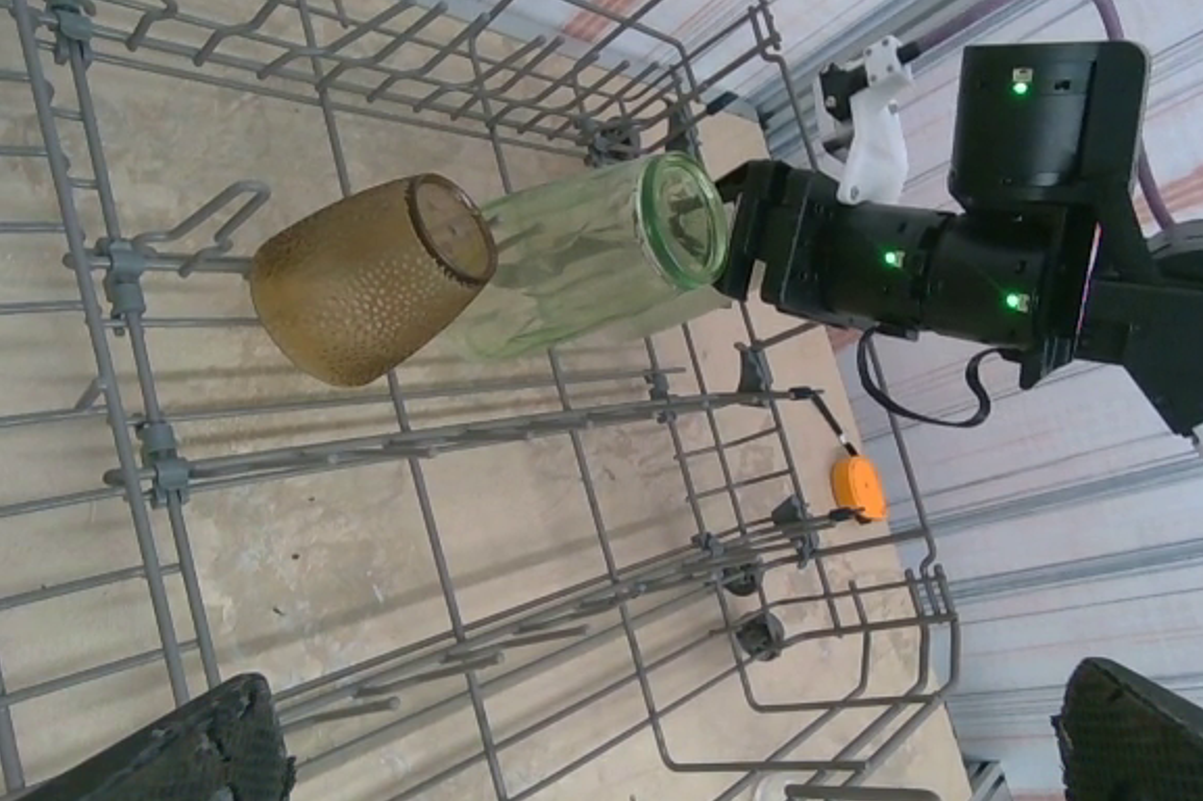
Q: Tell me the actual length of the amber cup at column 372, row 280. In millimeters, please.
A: Roughly 99 millimeters
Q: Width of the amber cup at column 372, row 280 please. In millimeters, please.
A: Roughly 66 millimeters
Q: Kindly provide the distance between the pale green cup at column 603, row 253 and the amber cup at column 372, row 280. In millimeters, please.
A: Roughly 97 millimeters
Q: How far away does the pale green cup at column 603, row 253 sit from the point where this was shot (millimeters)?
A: Roughly 350 millimeters
